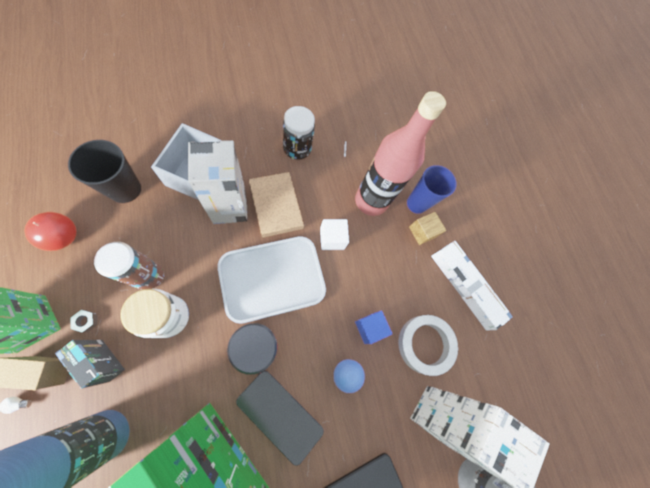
* **camera depth of the phone near x=280, y=417:** 53.6 centimetres
* **the box near x=218, y=180 depth (from camera):** 47.2 centimetres
* **true distance the phone near x=280, y=417 to the spot at pixel x=179, y=130:** 56.1 centimetres
* **the spot at pixel x=275, y=250 depth estimate:** 62.7 centimetres
* **the spot at pixel x=138, y=12 compared to the can near x=252, y=348, nearer:** the can near x=252, y=348
* **depth at the tray near x=270, y=279:** 60.9 centimetres
